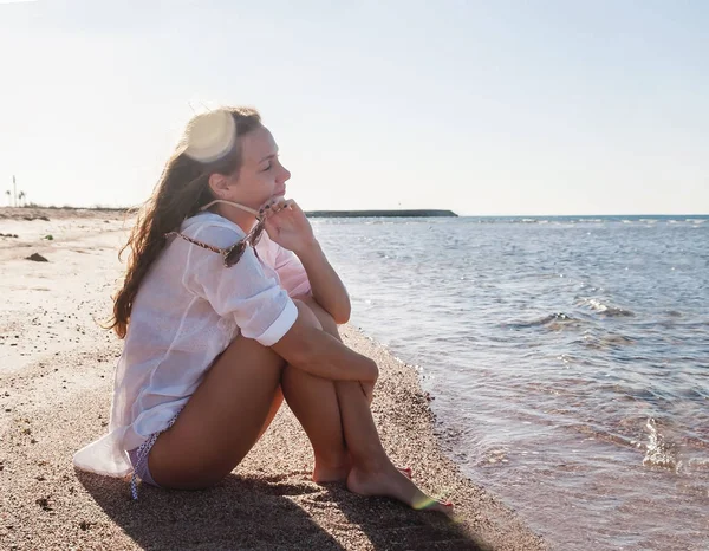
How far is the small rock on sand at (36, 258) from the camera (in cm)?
1157.8
